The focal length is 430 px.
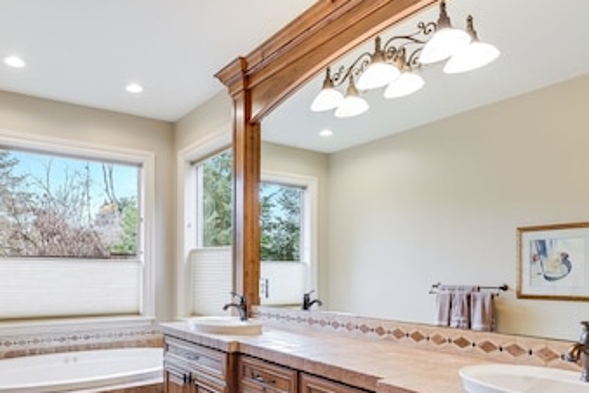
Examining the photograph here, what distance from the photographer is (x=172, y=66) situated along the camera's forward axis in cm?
312

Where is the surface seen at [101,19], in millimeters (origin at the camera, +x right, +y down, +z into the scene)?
(-1115, -981, 2523)

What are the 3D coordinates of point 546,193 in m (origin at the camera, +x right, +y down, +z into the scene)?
(0.86, 0.01, 1.68)

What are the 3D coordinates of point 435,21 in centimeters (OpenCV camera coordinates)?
(57, -72, 211)

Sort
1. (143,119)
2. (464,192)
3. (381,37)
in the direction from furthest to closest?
1. (143,119)
2. (381,37)
3. (464,192)

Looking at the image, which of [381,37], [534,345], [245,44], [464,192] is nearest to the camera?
[534,345]

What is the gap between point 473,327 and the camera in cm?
178

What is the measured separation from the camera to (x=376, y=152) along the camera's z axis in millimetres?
2256

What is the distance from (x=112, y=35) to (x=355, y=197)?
176 centimetres

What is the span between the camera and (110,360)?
3323 mm

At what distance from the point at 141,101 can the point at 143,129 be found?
14.8 inches

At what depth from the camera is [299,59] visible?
2.74 meters

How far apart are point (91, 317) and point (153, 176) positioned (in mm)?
1392

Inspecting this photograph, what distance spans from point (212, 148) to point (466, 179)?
2.18 m

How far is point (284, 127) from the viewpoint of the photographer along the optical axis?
9.22 ft

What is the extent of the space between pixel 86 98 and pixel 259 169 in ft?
5.60

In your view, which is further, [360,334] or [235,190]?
[235,190]

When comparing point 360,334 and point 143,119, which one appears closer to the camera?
point 360,334

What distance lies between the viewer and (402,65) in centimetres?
223

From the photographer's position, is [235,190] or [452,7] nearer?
[452,7]

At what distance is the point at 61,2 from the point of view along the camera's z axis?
235 cm

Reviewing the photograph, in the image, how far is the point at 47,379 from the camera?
117 inches

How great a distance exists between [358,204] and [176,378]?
1491 millimetres
